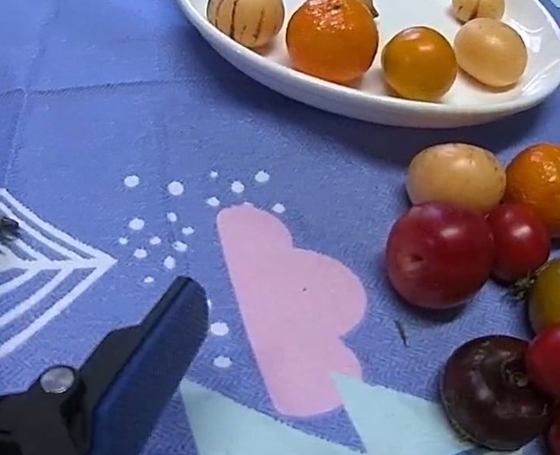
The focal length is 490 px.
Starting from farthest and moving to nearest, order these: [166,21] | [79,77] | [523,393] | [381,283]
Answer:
[166,21] → [79,77] → [381,283] → [523,393]

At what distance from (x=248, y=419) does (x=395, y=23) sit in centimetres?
25.7

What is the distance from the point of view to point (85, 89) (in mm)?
225

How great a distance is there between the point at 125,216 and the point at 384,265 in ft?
0.344

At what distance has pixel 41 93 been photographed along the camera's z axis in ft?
0.718

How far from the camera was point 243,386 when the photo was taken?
0.506 feet

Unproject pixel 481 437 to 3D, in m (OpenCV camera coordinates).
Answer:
(0.060, 0.071, 0.136)

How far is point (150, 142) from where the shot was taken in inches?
8.34

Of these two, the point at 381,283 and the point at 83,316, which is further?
the point at 381,283

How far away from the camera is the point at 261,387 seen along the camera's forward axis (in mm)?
155

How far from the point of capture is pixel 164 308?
10.6 cm

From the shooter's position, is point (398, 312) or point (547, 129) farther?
point (547, 129)

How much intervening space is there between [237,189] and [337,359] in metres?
0.082

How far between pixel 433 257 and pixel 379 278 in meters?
0.031

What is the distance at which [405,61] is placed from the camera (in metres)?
0.214

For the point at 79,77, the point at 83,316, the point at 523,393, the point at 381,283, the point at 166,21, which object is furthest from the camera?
the point at 166,21

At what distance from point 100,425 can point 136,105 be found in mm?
178

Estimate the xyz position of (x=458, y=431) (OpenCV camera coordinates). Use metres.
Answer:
(0.056, 0.071, 0.145)

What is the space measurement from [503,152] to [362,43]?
94 mm

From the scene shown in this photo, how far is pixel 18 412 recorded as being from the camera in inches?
2.77

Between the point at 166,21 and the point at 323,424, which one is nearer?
the point at 323,424

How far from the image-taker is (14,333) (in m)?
0.151

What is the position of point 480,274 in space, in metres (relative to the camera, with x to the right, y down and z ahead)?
(0.070, 0.018, 0.160)
